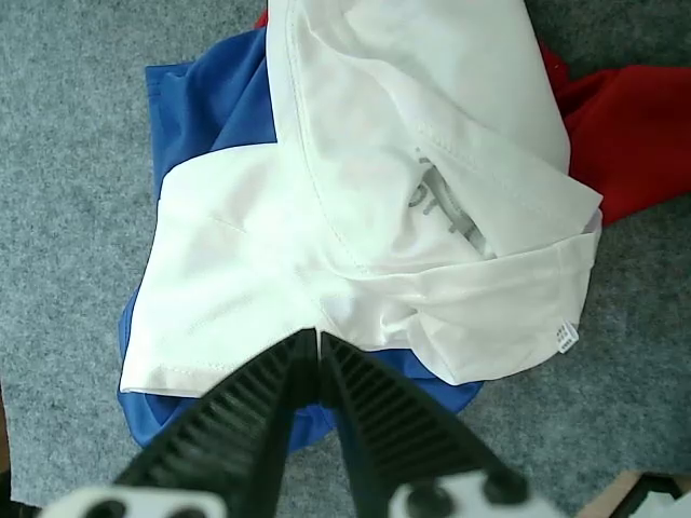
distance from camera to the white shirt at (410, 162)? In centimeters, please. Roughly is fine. 21 centimeters.
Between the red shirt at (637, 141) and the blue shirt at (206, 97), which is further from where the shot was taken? The blue shirt.
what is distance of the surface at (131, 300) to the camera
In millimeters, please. 307 millimeters.
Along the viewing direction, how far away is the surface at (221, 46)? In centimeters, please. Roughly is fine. 25 centimeters.
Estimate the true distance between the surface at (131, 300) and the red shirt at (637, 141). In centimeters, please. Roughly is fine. 29 centimeters.
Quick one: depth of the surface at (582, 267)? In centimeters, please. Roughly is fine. 20 centimeters.
